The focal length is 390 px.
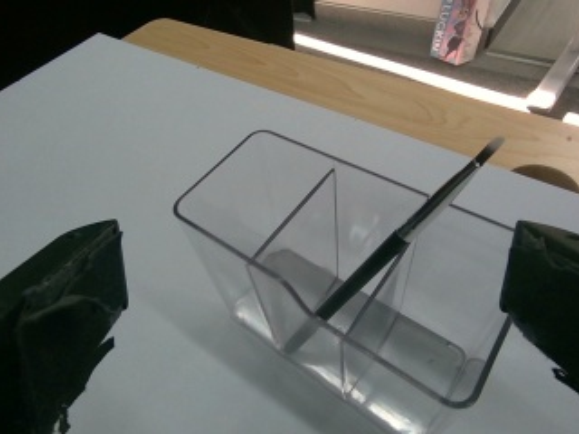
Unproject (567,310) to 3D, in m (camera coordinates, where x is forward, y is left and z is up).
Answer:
(0.075, -0.052, -0.017)

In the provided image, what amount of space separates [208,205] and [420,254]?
0.10 m

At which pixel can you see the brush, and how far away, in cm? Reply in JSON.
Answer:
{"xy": [411, 232], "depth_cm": 15.2}

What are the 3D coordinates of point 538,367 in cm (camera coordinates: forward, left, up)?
(20.3, -12.6, -7.7)

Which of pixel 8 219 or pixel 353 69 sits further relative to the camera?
pixel 353 69

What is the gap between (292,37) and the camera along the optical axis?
137.8 cm

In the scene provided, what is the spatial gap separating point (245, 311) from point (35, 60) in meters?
1.03

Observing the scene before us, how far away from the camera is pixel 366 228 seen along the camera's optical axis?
0.636 feet

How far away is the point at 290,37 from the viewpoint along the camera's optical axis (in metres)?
1.37

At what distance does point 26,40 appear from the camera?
0.90 meters

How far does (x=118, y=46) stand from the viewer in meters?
0.48

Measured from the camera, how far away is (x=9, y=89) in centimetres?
45.1

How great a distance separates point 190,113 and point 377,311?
286 mm

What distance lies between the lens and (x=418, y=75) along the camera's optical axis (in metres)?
1.47

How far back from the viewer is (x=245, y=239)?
0.21 meters

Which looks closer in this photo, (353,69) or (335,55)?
(353,69)

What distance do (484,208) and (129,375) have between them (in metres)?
0.25

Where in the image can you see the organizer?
(218, 239)

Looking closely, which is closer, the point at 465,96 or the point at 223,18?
the point at 465,96
